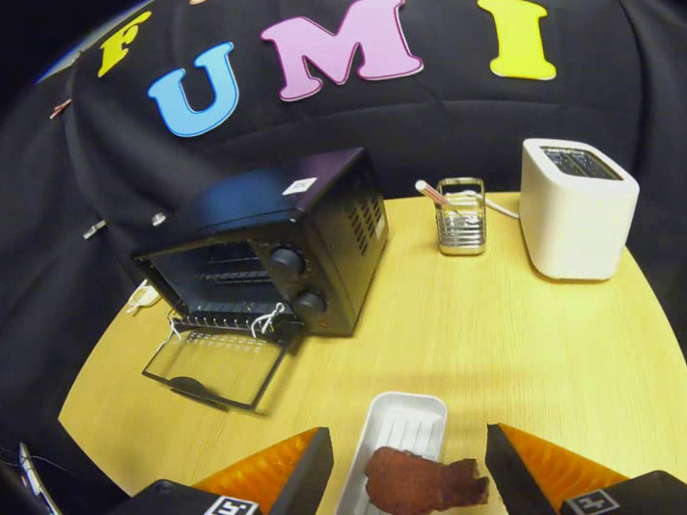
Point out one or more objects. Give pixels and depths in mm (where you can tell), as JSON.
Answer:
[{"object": "black toaster oven", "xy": [281, 240], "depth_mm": 299}, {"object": "small metal wire holder", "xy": [462, 216]}, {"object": "wooden table", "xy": [551, 361], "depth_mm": 246}, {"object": "white ribbed tray", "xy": [409, 427], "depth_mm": 227}, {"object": "white slot toaster", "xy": [576, 207], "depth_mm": 265}]

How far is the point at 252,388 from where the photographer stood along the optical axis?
344 millimetres

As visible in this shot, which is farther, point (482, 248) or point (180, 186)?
point (180, 186)

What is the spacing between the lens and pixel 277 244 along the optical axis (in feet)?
0.997

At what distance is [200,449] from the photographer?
0.279 metres

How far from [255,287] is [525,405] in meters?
0.417

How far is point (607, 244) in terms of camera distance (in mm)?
276

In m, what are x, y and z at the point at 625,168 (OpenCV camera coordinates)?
(0.701, -0.319, 0.549)

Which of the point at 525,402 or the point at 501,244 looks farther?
the point at 501,244

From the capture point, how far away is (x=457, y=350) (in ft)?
0.991

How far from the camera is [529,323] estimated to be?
0.300 m

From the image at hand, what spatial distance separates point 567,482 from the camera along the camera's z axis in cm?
5.6

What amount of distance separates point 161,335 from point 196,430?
0.289 meters

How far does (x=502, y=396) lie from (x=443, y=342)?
0.099 meters

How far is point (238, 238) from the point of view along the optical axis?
0.312 m

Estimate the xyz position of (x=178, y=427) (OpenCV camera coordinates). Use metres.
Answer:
(-0.236, 0.238, 0.319)

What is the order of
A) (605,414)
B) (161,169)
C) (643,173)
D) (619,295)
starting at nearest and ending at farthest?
(605,414), (619,295), (643,173), (161,169)

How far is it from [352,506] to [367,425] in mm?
83
